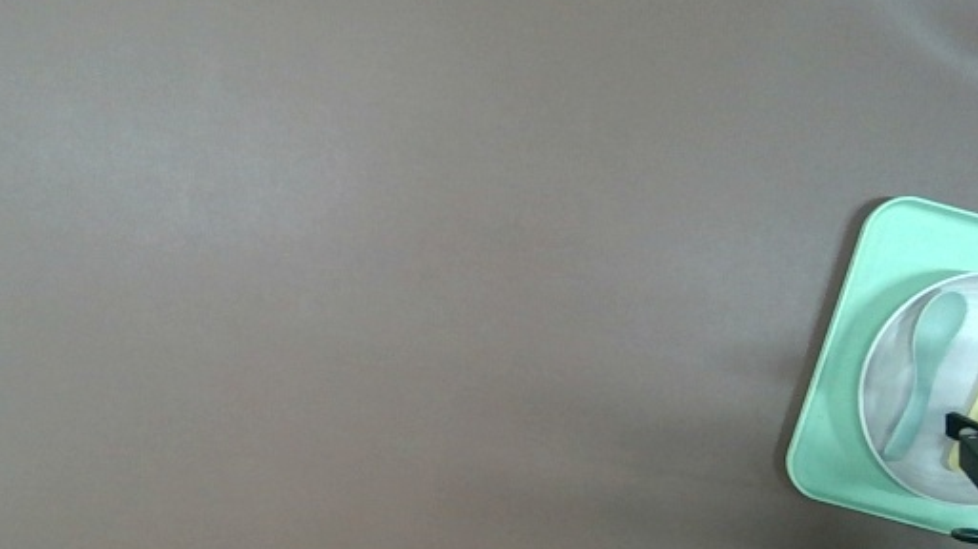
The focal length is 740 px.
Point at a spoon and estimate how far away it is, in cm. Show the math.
Location: (938, 323)
Edges: (884, 458), (951, 291)
Size in the image = √((951 - 884)² + (458 - 291)²) = 180 px
Physical size ≈ 14.6 cm
Depth = focal length · physical size / size in the image = 740 · 14.6 / 180 = 60.0 cm
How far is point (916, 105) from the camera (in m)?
0.610
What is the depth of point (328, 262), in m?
0.630
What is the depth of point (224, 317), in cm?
63.6
